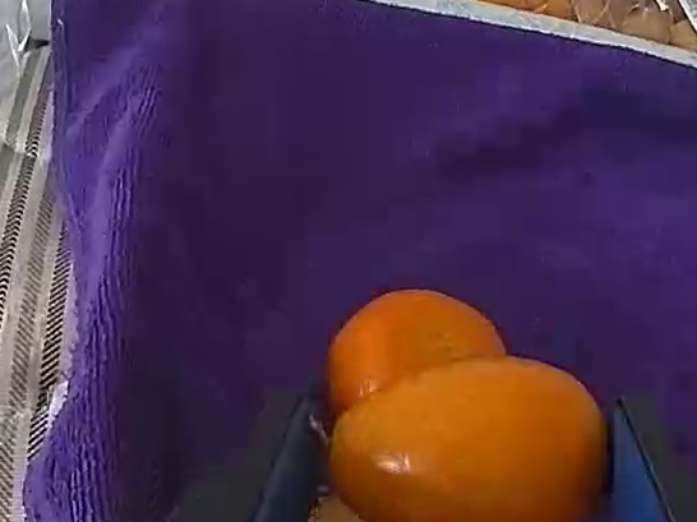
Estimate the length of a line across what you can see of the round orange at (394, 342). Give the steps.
Physical size: about 3.6 cm
Edges: (327, 367), (481, 311)
Apparent size = sqrt((481 - 327)^2 + (367 - 311)^2) = 164 px
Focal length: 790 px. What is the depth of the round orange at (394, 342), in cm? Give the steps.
Depth = focal length * physical size / apparent size = 790 * 3.6 / 164 = 17.3 cm
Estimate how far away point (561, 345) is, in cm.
21.3
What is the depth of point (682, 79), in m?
0.290
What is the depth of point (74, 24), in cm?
20.1
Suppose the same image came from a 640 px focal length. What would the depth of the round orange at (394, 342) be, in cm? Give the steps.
Depth = focal length * physical size / apparent size = 640 * 3.6 / 164 = 14.0 cm
